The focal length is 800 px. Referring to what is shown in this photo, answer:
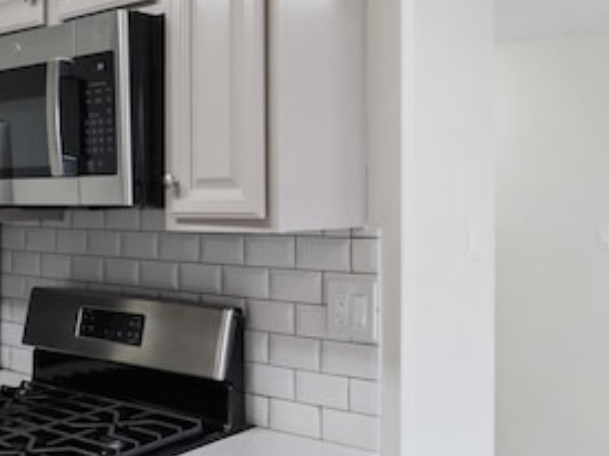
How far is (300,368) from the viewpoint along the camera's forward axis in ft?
6.38

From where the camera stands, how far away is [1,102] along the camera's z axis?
76.6 inches

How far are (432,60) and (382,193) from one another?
104 centimetres

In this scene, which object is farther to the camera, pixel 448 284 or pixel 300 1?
pixel 448 284

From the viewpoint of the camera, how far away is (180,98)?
1.71 meters

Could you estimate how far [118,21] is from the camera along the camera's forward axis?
168cm

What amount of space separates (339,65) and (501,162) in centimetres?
274

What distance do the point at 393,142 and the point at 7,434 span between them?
1.12m

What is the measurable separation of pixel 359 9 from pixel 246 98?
1.27ft

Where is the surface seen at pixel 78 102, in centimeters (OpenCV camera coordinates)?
(-50, -28, 176)

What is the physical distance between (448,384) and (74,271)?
134cm

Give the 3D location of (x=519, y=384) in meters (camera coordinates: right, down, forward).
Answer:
(1.15, 0.83, 4.25)

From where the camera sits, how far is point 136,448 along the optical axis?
177 centimetres

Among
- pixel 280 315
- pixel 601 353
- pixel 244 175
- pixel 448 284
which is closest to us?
pixel 244 175

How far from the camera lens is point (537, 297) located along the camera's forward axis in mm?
4163

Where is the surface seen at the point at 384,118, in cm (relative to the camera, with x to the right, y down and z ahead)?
(18, -25, 180)

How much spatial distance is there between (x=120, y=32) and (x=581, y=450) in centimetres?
335

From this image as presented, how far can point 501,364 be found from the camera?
14.1ft

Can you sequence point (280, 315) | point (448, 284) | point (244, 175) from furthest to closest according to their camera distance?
point (448, 284) > point (280, 315) > point (244, 175)

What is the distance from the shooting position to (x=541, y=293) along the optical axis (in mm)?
4146

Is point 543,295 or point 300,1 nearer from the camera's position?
point 300,1

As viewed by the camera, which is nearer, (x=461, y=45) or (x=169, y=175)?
(x=169, y=175)

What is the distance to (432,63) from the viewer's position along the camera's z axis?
269cm
